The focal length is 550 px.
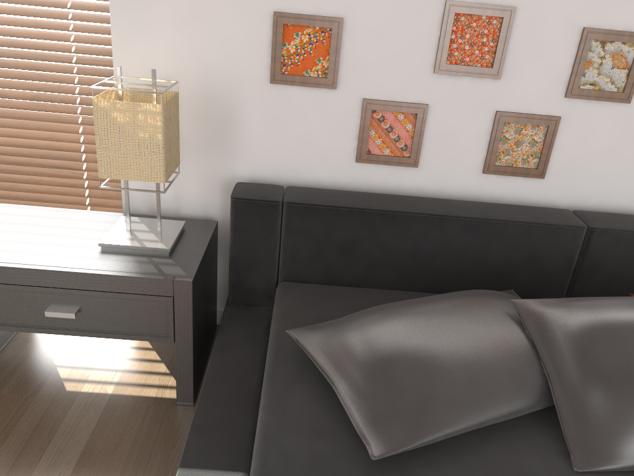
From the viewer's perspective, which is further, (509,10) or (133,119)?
(509,10)

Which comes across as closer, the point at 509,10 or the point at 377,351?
the point at 377,351

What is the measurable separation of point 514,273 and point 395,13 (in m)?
0.86

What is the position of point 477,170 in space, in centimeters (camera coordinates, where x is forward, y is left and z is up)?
(177, -52, 22)

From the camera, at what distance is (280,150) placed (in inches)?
68.5

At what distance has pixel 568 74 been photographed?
1.64 m

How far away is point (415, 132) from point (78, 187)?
4.17 ft

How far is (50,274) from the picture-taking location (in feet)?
4.68

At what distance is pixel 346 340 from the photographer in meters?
1.27

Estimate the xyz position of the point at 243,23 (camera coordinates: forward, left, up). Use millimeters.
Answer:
(1581, 211, 618)

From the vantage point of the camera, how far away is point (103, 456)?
1.42 metres

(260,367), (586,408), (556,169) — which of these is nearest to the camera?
(586,408)

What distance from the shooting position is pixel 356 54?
5.30ft

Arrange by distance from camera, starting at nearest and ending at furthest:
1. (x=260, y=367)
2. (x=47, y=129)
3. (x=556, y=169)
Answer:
(x=260, y=367) → (x=556, y=169) → (x=47, y=129)

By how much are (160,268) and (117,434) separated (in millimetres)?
468

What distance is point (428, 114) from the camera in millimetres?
1690

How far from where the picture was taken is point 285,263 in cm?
170

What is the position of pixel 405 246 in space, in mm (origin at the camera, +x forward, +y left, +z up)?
(1671, -269, -27)

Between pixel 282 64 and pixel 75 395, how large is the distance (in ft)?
3.77

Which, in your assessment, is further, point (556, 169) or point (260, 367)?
point (556, 169)

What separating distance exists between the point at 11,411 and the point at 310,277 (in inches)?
36.4

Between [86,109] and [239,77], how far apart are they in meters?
0.68

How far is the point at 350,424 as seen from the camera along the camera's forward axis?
1.17 m
